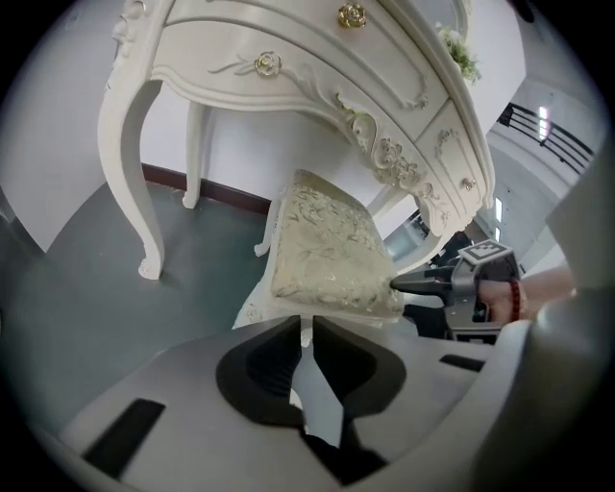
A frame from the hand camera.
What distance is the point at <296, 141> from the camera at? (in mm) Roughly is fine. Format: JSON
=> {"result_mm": 541}
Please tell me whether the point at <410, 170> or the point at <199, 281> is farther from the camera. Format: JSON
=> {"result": "point at <199, 281>"}
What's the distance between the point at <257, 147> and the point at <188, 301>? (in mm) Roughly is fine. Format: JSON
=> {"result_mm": 673}
